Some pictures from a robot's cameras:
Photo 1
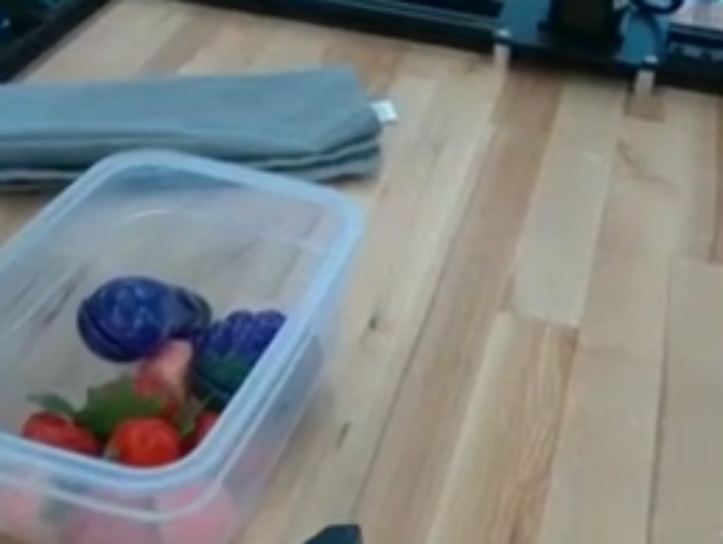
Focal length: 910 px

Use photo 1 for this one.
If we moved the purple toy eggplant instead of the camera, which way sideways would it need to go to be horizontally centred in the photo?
right
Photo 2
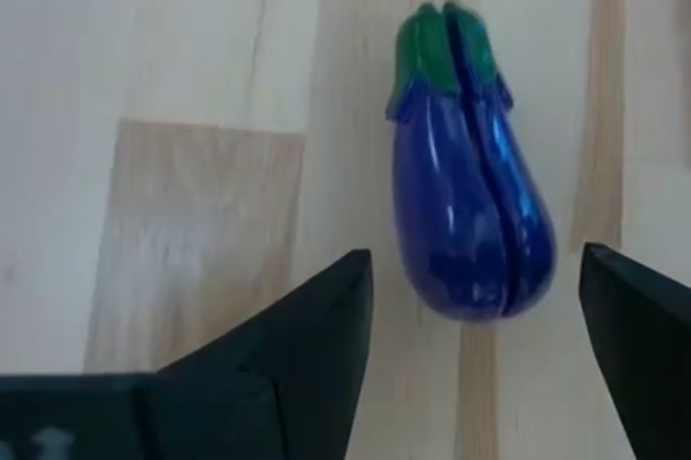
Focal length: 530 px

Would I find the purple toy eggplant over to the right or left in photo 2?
right
